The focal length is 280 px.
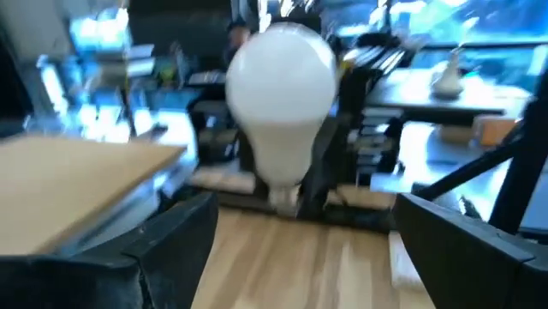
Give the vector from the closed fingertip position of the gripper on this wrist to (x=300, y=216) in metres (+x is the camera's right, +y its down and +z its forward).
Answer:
(0.047, 0.124, 0.562)

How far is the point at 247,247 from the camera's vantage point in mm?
589

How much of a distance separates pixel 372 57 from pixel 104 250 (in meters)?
0.863

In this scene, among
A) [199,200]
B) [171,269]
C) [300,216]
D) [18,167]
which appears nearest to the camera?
[171,269]

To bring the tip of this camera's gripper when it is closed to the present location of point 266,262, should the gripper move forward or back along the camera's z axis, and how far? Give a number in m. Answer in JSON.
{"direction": "forward", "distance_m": 0.439}

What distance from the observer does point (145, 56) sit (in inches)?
86.29

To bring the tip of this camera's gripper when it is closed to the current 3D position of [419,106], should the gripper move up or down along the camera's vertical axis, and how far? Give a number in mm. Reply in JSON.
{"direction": "up", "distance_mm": 166}

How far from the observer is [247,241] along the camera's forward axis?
60.5 centimetres

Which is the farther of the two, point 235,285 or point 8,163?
point 8,163

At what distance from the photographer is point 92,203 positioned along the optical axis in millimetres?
629

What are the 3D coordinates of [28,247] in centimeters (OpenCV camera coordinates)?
(-45.1, 16.3, 49.9)

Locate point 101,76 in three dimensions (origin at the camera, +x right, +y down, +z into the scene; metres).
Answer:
(-1.457, -0.670, 2.287)

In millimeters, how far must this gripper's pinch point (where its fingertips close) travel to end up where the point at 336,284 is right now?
450

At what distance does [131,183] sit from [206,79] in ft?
5.114

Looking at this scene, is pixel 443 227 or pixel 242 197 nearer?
pixel 443 227

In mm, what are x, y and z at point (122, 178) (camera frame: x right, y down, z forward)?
(-415, 55, 740)

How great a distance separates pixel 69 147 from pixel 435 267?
116.1 cm

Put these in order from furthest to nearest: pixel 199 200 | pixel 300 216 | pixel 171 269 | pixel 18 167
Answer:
pixel 18 167 → pixel 300 216 → pixel 199 200 → pixel 171 269

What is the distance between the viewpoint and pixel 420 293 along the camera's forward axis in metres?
0.472

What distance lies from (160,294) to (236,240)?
0.565 metres

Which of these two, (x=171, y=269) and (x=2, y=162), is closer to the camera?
(x=171, y=269)

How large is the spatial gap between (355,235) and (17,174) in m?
0.922

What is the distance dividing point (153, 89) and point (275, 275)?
6.840ft

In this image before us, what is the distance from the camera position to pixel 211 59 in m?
2.239

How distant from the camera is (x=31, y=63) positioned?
3.233 meters

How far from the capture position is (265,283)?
1.653 feet

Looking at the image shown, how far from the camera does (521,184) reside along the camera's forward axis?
0.476m
